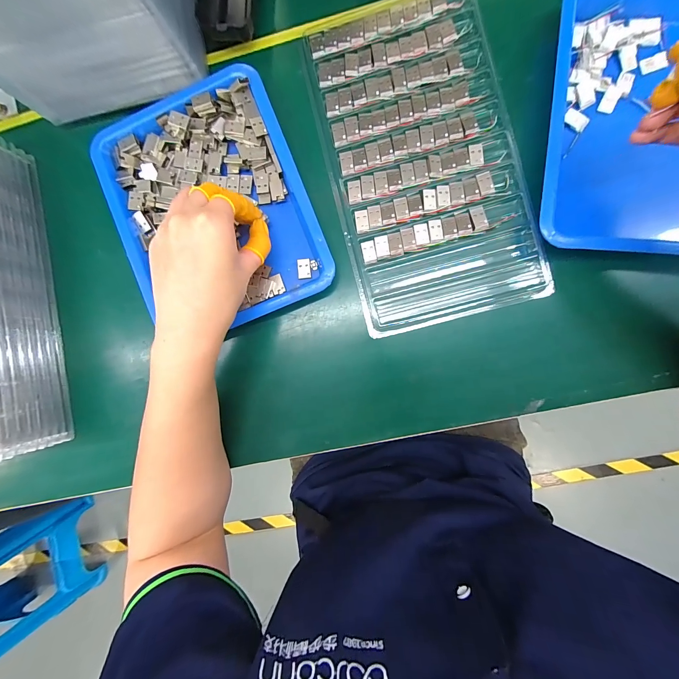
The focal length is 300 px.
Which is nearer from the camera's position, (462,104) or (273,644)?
(273,644)

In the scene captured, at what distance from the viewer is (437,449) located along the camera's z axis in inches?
15.95

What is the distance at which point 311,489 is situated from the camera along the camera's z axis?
1.388 feet

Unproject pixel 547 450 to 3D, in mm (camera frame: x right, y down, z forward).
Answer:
(681, 364, 993)

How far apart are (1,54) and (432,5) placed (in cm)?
36.9

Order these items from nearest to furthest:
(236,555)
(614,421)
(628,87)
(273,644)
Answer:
(273,644)
(628,87)
(614,421)
(236,555)

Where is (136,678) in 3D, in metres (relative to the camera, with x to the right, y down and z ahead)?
(-0.119, 0.199, 0.178)

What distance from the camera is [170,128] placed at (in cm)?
27.8

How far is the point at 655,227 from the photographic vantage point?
25.7 cm

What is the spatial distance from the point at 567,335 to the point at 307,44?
0.36 m

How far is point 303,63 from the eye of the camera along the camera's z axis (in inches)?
11.21

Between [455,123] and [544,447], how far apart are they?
1.06 meters

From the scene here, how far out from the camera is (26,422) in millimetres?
276

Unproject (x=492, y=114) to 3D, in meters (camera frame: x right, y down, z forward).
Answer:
(0.136, -0.199, 0.268)

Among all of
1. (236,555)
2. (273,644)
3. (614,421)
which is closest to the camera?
(273,644)

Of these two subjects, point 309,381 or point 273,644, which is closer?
point 273,644

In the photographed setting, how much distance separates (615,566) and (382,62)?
0.45 metres

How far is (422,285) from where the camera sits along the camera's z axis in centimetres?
27.9

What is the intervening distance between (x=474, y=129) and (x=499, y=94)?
1.62 inches

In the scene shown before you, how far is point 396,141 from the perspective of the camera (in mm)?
274

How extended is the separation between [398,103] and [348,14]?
0.10m

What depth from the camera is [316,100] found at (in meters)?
0.28

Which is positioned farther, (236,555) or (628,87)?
(236,555)
